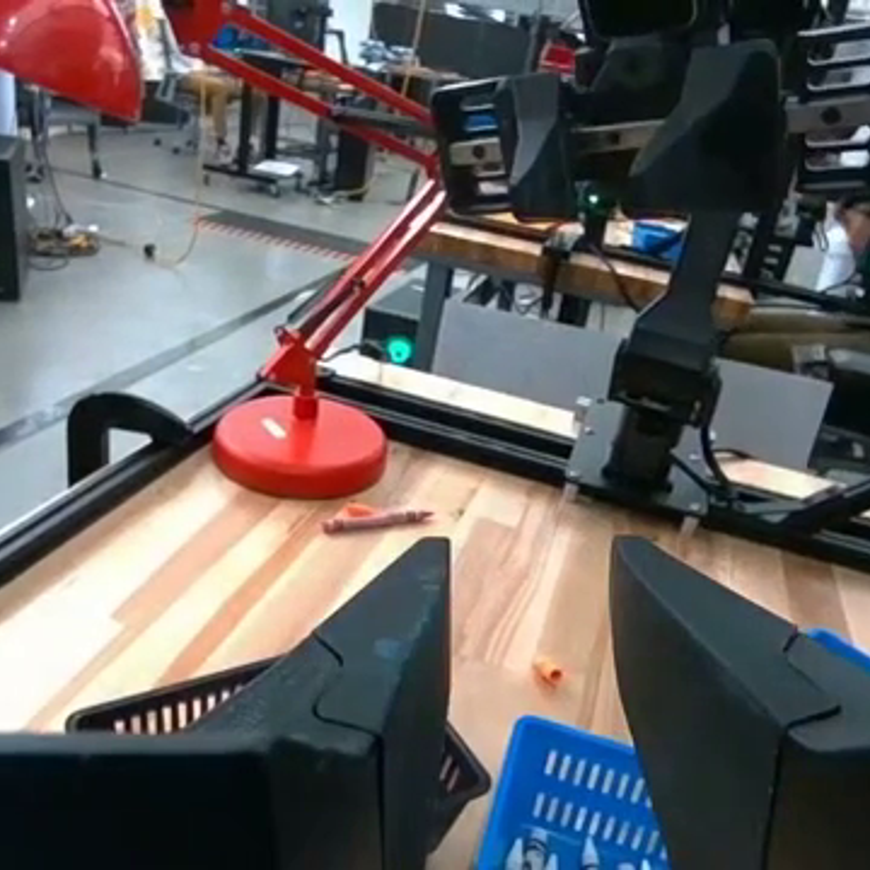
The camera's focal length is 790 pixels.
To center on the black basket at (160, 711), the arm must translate left.
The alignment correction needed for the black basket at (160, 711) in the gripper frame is 15.1 centimeters left and 18.5 centimeters down.
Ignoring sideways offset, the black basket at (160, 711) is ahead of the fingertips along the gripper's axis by 19.8 centimeters.
